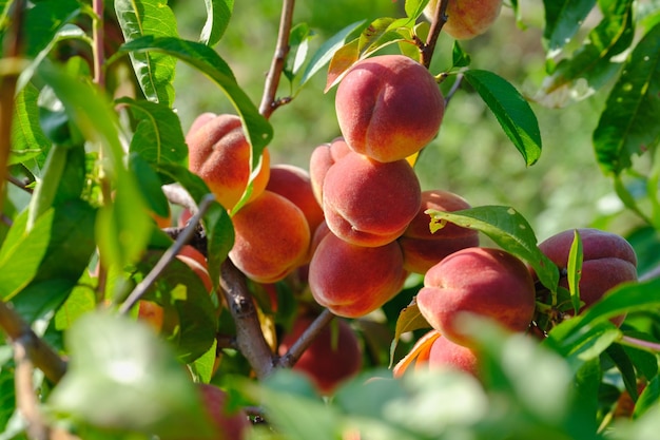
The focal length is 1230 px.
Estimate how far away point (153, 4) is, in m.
0.786
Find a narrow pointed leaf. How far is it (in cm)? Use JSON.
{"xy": [509, 112], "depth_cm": 82.2}
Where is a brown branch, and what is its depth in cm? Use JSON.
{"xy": [246, 321], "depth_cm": 86.8}
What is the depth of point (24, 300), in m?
0.647
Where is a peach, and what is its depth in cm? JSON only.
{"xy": [477, 291], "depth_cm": 73.5}
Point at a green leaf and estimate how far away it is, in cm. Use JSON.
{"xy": [218, 77], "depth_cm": 70.7}
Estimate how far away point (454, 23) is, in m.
0.879
